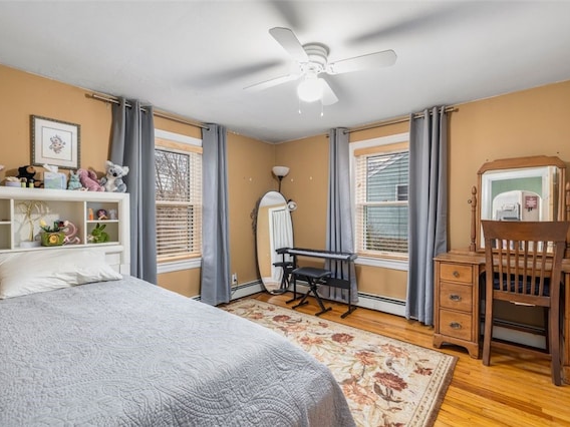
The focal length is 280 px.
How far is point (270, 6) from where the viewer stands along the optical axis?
4.99 feet

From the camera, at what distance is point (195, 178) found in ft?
11.6

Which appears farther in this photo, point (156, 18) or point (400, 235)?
point (400, 235)

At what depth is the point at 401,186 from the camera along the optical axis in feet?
11.2

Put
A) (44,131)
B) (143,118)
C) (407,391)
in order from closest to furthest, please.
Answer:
(407,391), (44,131), (143,118)

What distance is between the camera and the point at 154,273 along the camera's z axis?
291 cm

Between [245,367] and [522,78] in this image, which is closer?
[245,367]

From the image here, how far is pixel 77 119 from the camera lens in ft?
8.23

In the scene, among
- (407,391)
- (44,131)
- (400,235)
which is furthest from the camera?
(400,235)

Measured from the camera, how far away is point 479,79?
2.36m

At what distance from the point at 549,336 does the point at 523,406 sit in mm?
799

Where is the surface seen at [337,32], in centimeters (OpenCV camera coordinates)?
(33, -113, 174)

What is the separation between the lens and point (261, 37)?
1.79 m

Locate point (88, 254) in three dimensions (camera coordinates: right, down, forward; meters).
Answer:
(-1.55, 0.32, 2.19)

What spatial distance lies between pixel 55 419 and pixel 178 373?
0.31 metres

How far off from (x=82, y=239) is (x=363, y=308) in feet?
10.4

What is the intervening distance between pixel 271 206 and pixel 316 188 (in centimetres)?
73

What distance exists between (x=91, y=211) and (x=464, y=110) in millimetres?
3780

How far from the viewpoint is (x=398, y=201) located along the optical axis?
3395mm

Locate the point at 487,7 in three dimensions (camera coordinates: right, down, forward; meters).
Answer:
(1.10, -1.12, 1.53)

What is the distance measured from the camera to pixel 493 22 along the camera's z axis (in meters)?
1.64

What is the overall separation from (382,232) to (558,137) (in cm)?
184

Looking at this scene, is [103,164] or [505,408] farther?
[103,164]
